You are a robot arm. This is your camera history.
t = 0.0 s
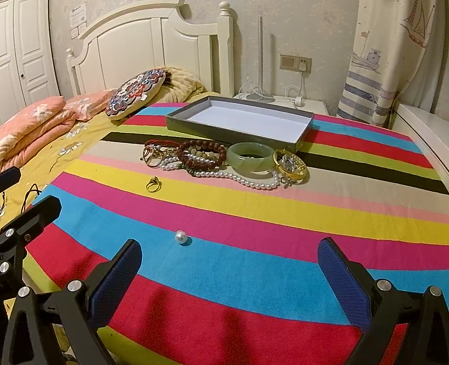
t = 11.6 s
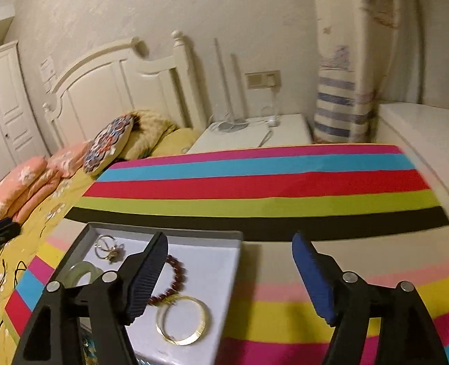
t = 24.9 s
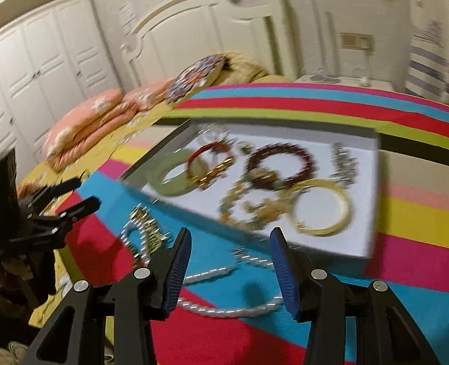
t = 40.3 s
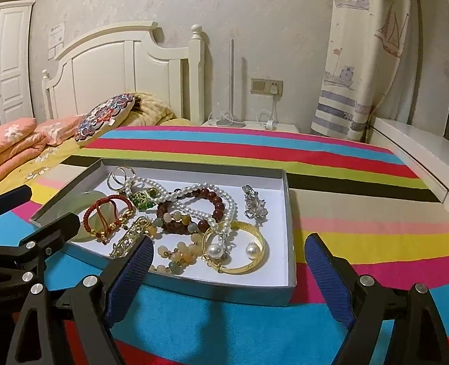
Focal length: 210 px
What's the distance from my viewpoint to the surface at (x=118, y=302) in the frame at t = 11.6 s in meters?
0.064
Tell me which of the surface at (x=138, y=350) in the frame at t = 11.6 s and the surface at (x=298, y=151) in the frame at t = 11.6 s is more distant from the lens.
surface at (x=298, y=151) in the frame at t = 11.6 s
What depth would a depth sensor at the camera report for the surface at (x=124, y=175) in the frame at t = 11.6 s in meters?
0.527
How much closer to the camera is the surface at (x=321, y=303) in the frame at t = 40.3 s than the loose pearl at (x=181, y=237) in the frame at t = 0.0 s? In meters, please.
0.086
